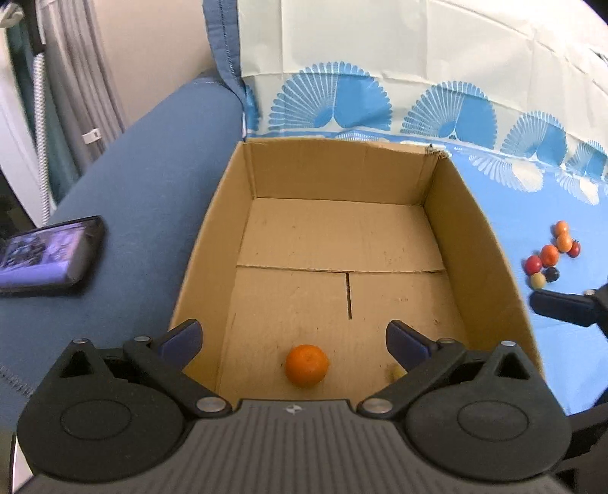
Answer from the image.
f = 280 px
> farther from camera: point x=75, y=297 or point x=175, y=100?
point x=175, y=100
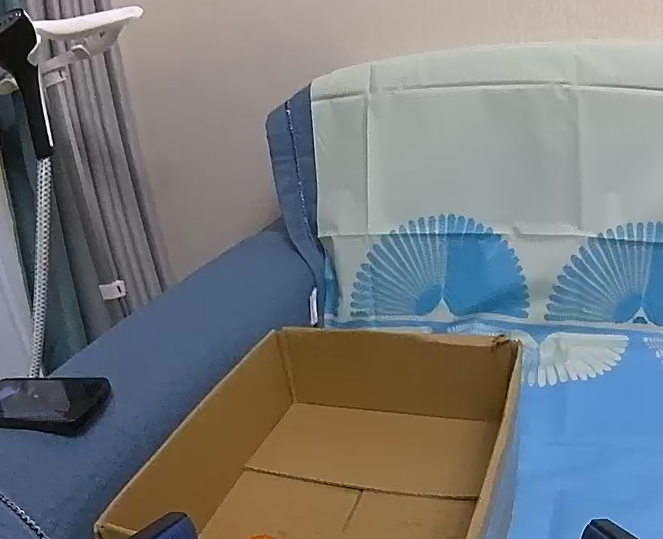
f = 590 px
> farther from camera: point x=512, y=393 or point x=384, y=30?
point x=384, y=30
